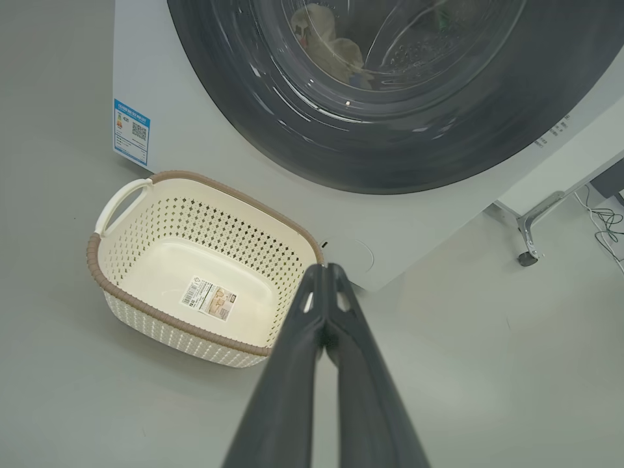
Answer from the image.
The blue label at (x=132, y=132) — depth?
22 in.
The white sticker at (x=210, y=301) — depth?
21 in.
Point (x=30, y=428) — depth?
14 in.
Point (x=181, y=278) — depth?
21 in.
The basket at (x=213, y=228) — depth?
22 in.
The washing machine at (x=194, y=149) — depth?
21 in.
